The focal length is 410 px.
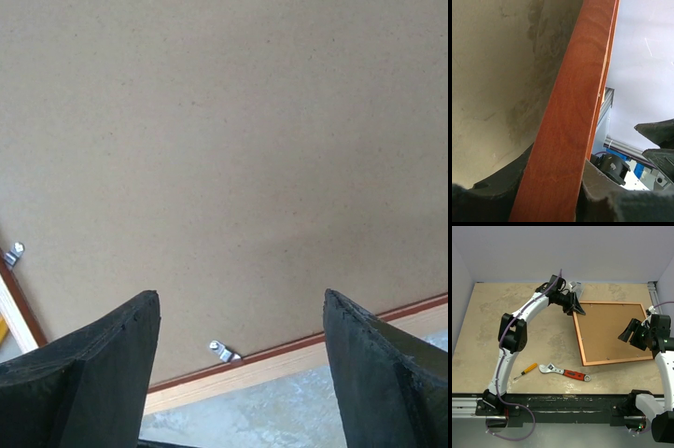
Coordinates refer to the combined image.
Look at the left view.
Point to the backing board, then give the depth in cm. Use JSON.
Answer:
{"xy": [290, 140], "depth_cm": 24.0}

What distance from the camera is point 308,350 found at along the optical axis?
24.7 centimetres

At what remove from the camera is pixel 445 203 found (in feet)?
0.751

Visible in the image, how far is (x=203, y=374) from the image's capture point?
25.9 centimetres

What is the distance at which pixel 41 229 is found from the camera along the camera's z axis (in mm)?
266

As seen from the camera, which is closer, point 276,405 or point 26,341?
point 26,341

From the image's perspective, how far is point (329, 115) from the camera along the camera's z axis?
236mm

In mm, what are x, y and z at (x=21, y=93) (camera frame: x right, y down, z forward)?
(-124, -80, 255)

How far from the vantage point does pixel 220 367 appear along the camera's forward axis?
0.259 m

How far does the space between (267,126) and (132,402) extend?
6.89 inches

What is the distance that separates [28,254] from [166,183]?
4.08 inches

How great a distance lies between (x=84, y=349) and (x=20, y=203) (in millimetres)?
207

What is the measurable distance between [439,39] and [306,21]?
3.06 inches

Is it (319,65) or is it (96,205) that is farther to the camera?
(96,205)

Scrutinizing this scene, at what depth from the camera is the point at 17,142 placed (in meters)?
0.258

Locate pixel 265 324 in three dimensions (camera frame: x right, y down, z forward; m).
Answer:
(0.026, 0.063, 0.251)

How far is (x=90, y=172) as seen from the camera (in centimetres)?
25.7

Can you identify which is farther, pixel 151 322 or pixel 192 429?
pixel 192 429
